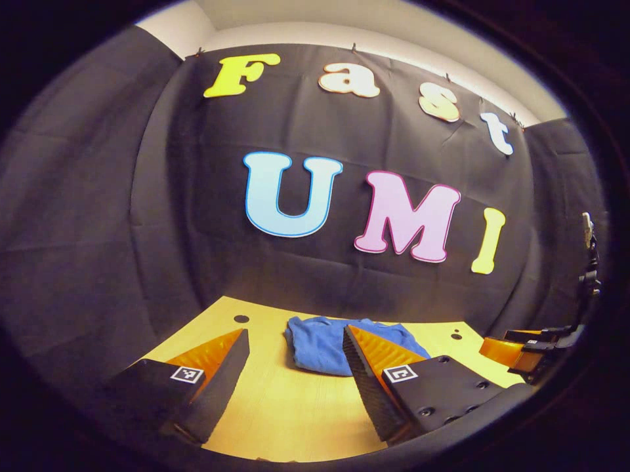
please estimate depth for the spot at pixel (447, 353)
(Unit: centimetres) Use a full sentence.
From the lens, the spot at pixel (447, 353) is about 50.7 cm away.
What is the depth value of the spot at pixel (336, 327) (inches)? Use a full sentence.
The spot at pixel (336, 327) appears at a camera distance of 26.2 in.
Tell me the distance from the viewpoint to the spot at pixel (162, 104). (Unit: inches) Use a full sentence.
The estimated depth of the spot at pixel (162, 104) from the camera is 20.6 in.
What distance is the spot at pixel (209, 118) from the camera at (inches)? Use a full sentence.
The distance from the camera to the spot at pixel (209, 118) is 23.8 in.
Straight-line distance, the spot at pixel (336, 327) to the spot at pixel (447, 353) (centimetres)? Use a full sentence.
Between the spot at pixel (336, 327) and the spot at pixel (447, 353), the distance is 43.3 cm.
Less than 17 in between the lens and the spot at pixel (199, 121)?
no
